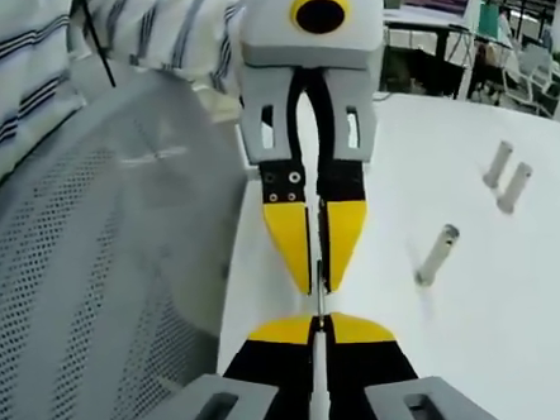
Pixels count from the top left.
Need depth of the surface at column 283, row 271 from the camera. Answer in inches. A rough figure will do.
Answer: The camera is 9 in from the surface at column 283, row 271.
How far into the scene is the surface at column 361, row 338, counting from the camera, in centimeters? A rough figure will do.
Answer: Around 8 cm.
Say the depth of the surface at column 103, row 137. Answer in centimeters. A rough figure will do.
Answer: 17 cm, roughly.
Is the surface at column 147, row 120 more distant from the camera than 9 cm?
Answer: Yep
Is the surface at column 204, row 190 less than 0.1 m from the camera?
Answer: Nope
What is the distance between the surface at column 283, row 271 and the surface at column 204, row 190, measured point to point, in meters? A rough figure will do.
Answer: Looks like 0.11 m.
